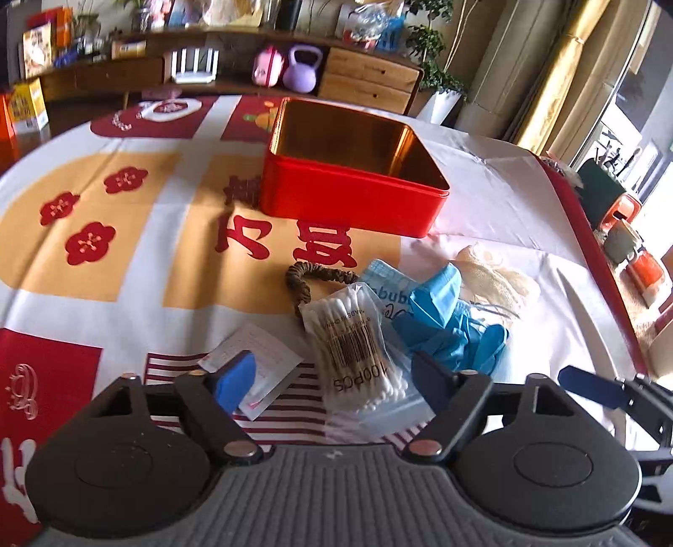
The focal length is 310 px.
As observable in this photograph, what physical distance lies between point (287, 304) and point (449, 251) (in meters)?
0.19

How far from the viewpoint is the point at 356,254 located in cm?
29.4

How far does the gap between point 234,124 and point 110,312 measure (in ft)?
1.11

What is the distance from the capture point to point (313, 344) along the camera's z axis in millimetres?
200

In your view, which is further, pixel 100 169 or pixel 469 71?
pixel 469 71

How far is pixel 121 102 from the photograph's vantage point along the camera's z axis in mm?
1331

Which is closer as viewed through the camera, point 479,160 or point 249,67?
point 479,160

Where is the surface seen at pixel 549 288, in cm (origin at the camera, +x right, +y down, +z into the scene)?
(28.8, 1.2, 34.7)

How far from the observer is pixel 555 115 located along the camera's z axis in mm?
1268

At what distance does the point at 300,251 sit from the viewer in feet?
0.91

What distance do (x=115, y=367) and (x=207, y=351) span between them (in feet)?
0.23

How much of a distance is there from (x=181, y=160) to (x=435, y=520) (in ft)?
1.30

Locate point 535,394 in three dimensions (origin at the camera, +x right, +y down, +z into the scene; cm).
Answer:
(5.9, 3.4, 7.4)

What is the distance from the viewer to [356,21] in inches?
49.78

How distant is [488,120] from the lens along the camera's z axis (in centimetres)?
154.7

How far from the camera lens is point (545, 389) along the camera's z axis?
7.7 cm

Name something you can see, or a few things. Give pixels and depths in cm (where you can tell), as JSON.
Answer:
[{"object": "brown hair tie", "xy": [313, 279]}, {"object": "white sachet", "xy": [256, 356]}, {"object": "tablecloth", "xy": [125, 235], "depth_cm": 23.9}, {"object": "cream mesh cloth", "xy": [494, 279]}, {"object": "red open tin box", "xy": [348, 197], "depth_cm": 28.4}]

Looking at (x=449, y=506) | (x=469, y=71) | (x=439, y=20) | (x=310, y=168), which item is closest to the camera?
(x=449, y=506)
